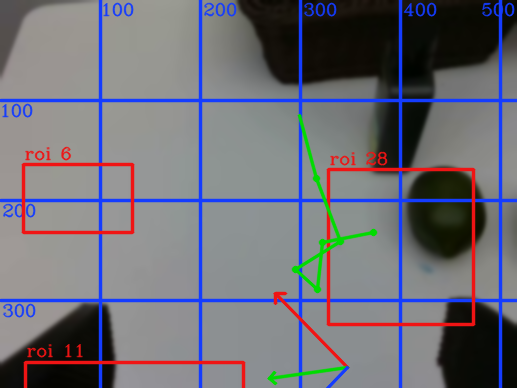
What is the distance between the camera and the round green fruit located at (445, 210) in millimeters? The z-distance from the camera to the round green fruit located at (445, 210) is 369 mm.
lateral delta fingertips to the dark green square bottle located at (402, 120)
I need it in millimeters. The arm's lateral step to align the jaws with the dark green square bottle located at (402, 120) is 108 mm right.
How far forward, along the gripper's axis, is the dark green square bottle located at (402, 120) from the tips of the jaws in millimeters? Measured along the approach axis, the fingertips are short of the dark green square bottle located at (402, 120) by 278 mm.
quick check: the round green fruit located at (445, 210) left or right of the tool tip To center on the round green fruit located at (445, 210), the arm must translate right.
